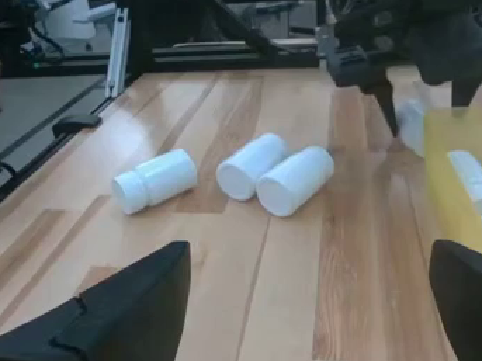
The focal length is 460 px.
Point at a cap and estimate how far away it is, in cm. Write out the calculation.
Location: (131, 193)
Opposite edges: (124, 173), (137, 211)
Size in the image = √((137 − 124)² + (211 − 173)²) = 40 px
Physical size ≈ 3.6 cm
Depth = focal length × physical size / size in the image = 460 × 3.6 / 40 = 41.4 cm
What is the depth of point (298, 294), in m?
0.32
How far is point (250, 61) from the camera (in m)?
0.75
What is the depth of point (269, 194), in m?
0.39
